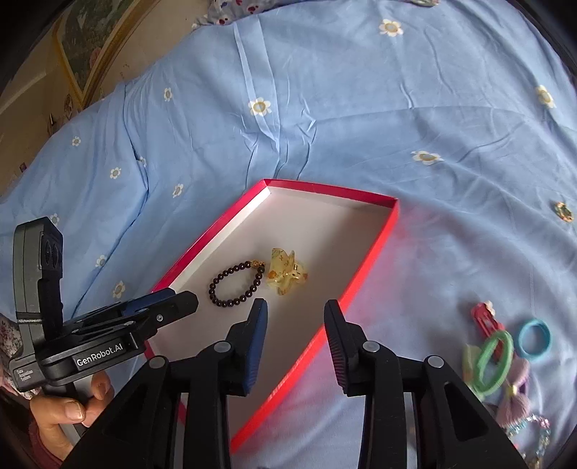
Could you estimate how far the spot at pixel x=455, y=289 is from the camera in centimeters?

Somewhere near 14.4cm.

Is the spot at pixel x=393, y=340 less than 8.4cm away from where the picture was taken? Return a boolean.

false

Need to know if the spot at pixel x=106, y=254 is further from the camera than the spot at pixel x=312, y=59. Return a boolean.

true

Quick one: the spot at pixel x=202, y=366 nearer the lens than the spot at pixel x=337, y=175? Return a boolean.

true

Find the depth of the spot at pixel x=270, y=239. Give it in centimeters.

Roughly 26.9cm.

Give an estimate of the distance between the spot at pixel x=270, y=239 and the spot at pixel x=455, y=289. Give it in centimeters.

Straight line: 20.8cm.

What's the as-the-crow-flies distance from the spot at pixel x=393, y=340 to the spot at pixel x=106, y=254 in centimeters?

That's roughly 76.1cm.

